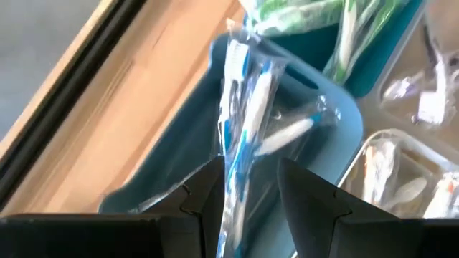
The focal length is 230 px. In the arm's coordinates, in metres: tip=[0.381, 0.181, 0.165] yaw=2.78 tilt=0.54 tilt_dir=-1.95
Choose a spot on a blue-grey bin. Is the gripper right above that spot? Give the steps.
Blue-grey bin: pixel (348, 129)
Where the gripper would land: (242, 173)
Gap right in the picture ~ 0.089 m
Gap up in the picture ~ 0.036 m
Picture right, in the arm's axes = (cos(yaw), sin(yaw)) = (cos(2.78), sin(2.78)) = (-0.935, 0.354)
Picture up, in the arm's axes = (-sin(yaw), cos(yaw)) = (-0.354, -0.935)
Move = gap right * picture right + gap up * picture up = 0.089 * (-0.935, 0.354) + 0.036 * (-0.354, -0.935) = (-0.096, -0.002) m
Goal = tip + move = (0.381, 0.181) + (-0.096, -0.002) = (0.285, 0.179) m
Length of the move = sqrt((-0.096)**2 + (-0.002)**2) = 0.096 m
Lined up (within 0.02 m)? 0.096 >= 0.02, so no
